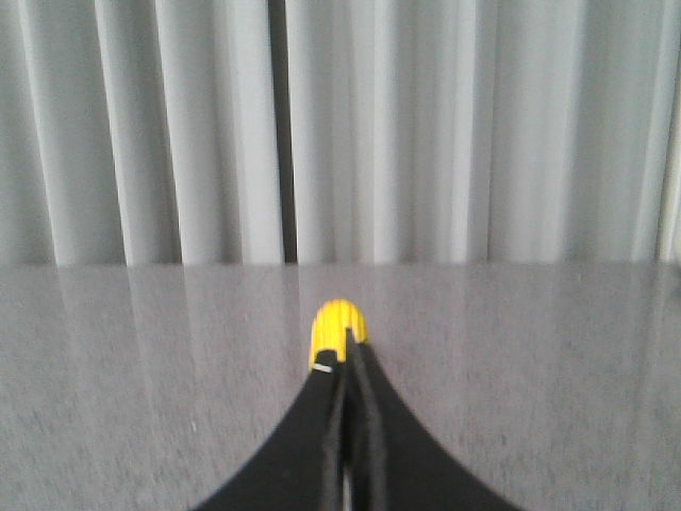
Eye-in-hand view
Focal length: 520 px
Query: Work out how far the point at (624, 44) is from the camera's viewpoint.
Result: approximately 69.9 centimeters
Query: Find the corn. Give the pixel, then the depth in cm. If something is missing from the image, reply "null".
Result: (337, 323), 44.3 centimeters
